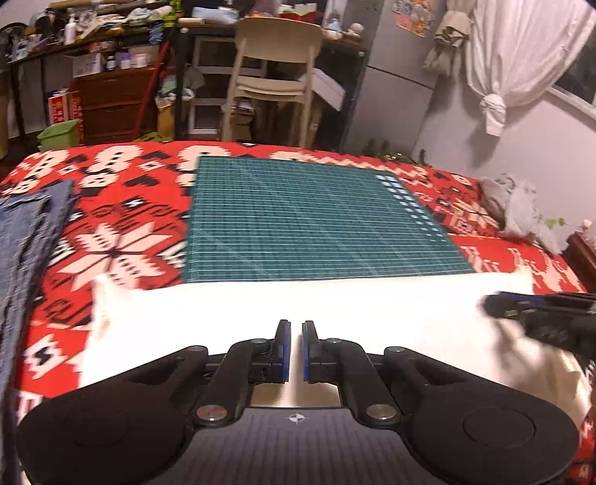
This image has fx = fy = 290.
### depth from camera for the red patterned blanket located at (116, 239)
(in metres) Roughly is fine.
Depth: 0.22 m.

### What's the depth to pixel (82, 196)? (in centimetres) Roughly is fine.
25 cm, roughly.

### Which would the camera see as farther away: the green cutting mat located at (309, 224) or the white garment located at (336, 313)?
Farther: the green cutting mat

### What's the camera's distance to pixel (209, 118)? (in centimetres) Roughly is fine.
Close to 168 cm.

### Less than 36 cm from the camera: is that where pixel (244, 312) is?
yep

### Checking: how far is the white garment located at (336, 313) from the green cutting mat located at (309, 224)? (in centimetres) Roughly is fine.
Straight line: 12 cm.

